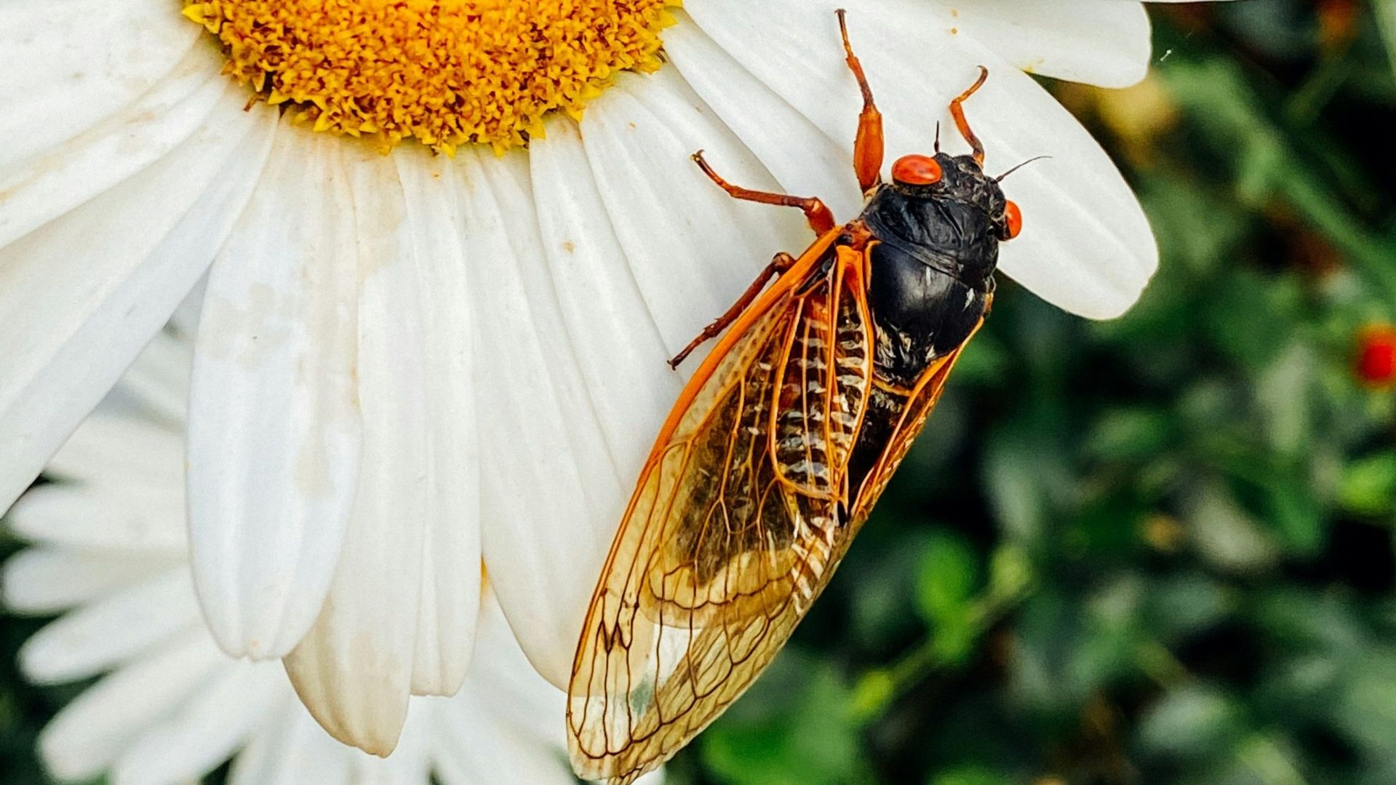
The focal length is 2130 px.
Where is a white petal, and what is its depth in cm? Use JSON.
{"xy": [387, 492], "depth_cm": 10.9}
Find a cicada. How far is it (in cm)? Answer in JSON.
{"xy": [785, 446], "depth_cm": 11.1}
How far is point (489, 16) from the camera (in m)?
0.108
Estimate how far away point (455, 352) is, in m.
0.113
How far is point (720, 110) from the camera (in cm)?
11.7
